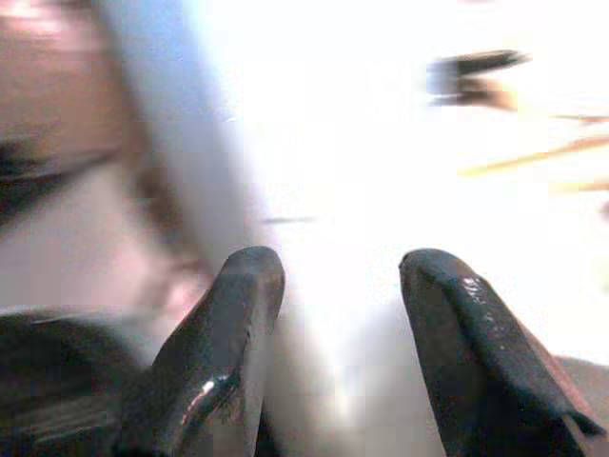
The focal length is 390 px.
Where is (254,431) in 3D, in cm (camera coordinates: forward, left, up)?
(7.3, 1.0, -3.9)

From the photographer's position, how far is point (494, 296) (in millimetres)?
72

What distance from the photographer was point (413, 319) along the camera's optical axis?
0.308ft

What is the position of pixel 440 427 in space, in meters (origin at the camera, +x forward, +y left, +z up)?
(0.075, -0.026, -0.039)

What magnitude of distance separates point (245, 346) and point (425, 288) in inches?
1.66

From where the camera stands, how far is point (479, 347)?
2.43 inches

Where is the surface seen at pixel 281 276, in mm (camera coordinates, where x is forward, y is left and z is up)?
(99, 7, -12)

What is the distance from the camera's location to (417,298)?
90 mm

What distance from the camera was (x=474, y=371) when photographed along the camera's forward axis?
2.45 inches

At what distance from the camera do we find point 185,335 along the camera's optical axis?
0.211 feet

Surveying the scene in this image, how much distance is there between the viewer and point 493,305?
6.9cm

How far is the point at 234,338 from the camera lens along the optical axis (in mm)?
63

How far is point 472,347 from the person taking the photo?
0.206 feet
